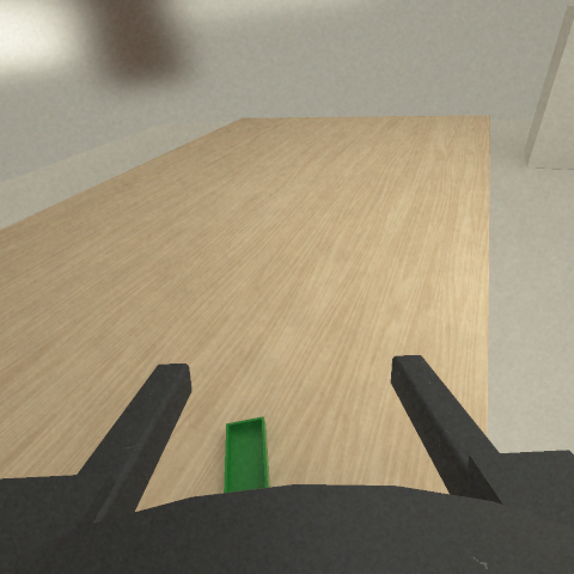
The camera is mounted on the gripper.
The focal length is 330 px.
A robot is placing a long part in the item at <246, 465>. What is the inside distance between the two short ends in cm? About 7 cm
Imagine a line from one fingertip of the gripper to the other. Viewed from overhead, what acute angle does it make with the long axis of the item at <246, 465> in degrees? About 84 degrees
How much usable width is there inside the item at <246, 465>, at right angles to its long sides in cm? About 4 cm
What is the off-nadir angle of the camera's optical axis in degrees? About 52 degrees
